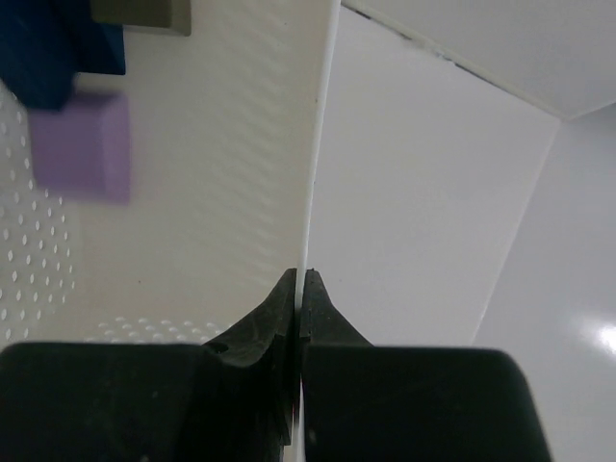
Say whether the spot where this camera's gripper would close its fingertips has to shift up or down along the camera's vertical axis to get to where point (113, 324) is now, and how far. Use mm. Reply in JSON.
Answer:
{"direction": "down", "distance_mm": 42}

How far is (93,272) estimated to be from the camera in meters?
0.231

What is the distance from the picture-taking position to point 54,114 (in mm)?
194

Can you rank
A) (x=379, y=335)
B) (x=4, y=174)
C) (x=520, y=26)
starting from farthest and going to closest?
(x=379, y=335)
(x=520, y=26)
(x=4, y=174)

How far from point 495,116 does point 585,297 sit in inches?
13.59

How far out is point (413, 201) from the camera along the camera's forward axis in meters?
0.587

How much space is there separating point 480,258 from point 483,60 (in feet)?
0.993

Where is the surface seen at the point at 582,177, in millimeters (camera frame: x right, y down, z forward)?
(445, -85, 624)

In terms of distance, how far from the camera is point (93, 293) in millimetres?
234

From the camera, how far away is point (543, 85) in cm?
54.0

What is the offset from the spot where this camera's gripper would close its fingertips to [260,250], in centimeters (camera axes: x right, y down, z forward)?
(-2.8, -0.6, 7.7)

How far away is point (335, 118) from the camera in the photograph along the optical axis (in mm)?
562

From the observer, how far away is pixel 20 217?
19.8 centimetres

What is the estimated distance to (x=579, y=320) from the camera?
637 millimetres

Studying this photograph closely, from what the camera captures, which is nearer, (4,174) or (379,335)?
(4,174)

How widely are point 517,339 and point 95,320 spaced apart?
62.1cm

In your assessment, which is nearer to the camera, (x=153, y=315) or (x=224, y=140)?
(x=224, y=140)

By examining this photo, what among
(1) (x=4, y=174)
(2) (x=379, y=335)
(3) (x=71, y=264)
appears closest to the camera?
(1) (x=4, y=174)

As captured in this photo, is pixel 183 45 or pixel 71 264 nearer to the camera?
pixel 183 45

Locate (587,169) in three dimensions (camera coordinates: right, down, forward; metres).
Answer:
(0.453, -0.098, 0.624)

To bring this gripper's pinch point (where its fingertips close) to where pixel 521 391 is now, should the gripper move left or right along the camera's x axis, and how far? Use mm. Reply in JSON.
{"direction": "right", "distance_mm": 23}

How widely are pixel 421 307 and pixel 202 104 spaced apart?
490mm

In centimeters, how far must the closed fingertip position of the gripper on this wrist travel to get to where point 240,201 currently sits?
8.7

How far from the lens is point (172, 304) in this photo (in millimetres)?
237

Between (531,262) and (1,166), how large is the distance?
674 millimetres

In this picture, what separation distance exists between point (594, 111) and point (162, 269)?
69.5 cm

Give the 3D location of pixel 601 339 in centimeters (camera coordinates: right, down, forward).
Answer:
(49.3, 19.2, 64.7)
